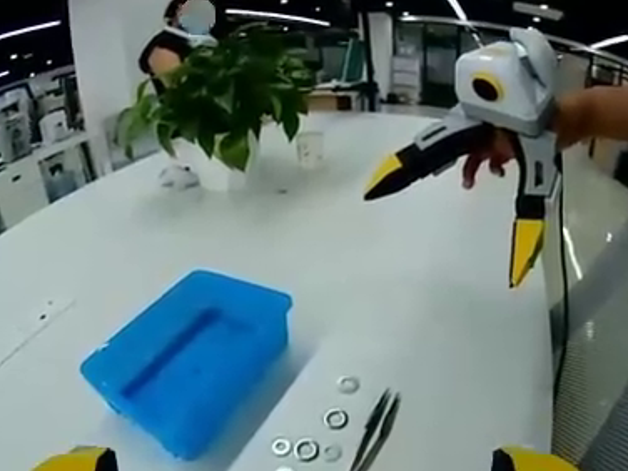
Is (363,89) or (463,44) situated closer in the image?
(363,89)

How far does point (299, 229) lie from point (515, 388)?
0.377 m

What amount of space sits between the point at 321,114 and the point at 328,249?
1.340m

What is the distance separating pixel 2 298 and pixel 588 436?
81.5 centimetres

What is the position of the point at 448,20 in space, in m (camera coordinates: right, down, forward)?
(2.279, -3.801, 4.965)

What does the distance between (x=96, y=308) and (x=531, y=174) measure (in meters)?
0.499

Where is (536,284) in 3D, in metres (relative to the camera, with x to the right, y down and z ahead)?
(0.291, 0.052, 0.391)

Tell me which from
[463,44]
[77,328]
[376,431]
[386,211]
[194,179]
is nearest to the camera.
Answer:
[376,431]

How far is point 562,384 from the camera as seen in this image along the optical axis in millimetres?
287

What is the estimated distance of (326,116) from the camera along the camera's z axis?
1.596 meters

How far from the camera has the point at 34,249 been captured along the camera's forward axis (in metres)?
0.569

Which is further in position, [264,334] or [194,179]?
[194,179]

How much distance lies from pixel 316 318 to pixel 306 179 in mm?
451

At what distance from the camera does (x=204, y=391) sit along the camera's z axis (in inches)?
8.41

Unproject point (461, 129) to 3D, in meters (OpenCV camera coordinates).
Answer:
(0.127, -0.096, 0.280)

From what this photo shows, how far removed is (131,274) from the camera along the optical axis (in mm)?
454

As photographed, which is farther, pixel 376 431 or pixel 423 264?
pixel 423 264

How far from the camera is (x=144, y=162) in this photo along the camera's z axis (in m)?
1.066

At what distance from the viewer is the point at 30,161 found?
1961 millimetres

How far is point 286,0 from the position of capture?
472.6cm

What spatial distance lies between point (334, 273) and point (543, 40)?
345 millimetres

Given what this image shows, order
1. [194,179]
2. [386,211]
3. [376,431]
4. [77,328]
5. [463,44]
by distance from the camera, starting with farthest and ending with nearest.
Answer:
[463,44] > [194,179] > [386,211] > [77,328] > [376,431]

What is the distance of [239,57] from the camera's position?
24.17 inches
